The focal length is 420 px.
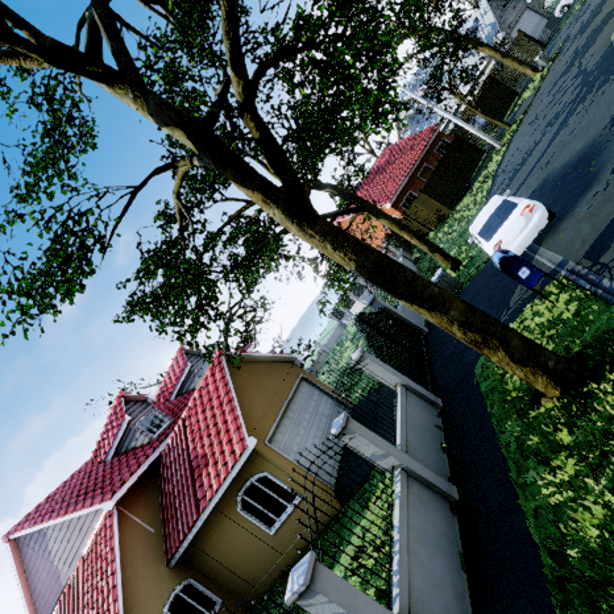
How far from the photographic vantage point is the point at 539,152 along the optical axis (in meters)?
18.2

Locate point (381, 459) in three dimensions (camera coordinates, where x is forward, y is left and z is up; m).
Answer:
(7.63, -1.31, -2.77)

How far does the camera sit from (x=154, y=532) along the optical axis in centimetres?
1464

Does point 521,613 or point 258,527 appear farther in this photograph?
point 258,527

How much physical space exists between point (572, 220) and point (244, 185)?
864cm

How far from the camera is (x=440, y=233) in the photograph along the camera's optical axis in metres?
28.4

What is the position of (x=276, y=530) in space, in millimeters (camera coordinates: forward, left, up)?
(13087, 1033, -7165)

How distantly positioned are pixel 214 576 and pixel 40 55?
15.6 metres

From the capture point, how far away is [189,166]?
870 cm

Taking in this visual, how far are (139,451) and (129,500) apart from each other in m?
2.75

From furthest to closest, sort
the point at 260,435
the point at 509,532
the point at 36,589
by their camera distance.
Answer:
the point at 36,589
the point at 260,435
the point at 509,532

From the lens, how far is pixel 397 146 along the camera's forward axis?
41.5 metres

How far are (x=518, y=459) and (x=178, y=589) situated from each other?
487 inches

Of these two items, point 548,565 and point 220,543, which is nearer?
point 548,565

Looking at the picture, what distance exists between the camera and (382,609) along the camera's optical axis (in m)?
4.71

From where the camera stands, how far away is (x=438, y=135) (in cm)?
3908

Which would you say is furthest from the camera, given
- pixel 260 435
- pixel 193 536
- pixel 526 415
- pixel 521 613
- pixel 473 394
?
pixel 193 536

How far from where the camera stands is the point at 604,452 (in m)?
5.36

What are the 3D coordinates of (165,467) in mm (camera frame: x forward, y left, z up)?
(16178, 5732, -6453)

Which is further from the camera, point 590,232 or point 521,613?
point 590,232

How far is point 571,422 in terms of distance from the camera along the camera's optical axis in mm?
6198

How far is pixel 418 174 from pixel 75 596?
3596 cm

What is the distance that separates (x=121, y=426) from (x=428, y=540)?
15.5 m
